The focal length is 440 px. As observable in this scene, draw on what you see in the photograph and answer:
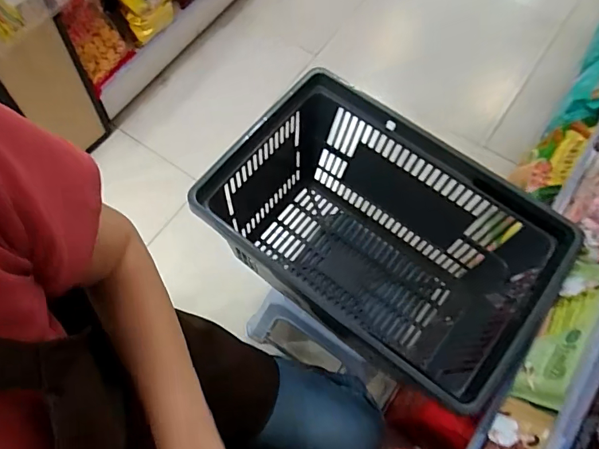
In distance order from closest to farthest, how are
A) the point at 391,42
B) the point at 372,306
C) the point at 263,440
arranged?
1. the point at 263,440
2. the point at 372,306
3. the point at 391,42

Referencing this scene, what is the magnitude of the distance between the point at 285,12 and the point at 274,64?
16.21 inches

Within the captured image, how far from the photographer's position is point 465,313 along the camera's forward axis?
821 millimetres

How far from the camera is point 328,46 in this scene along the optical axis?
179.8 cm

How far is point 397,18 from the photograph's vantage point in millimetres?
1832

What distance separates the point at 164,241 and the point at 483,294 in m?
0.84

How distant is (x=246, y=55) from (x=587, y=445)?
1.34 meters

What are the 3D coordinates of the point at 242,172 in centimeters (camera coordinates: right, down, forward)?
(-9.4, -8.2, 70.8)

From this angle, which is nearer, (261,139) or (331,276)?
(261,139)

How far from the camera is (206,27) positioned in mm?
1521

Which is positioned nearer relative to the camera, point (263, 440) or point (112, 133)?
point (263, 440)

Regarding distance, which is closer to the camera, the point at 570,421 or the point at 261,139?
the point at 570,421

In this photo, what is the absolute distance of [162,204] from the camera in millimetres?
1259

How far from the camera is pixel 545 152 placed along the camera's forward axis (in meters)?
1.10

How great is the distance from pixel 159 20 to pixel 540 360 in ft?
3.88

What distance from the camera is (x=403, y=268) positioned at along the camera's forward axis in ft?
2.88

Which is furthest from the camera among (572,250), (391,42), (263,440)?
(391,42)

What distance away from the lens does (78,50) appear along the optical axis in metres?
1.10

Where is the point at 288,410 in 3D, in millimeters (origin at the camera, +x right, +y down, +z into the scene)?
(-16, 240, 557)

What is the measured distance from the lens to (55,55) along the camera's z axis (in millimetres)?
987

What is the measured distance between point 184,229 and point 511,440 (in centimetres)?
96.9

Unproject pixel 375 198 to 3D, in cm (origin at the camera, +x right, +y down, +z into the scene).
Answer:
(13.8, -4.6, 86.0)

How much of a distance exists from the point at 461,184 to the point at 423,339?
28.9cm
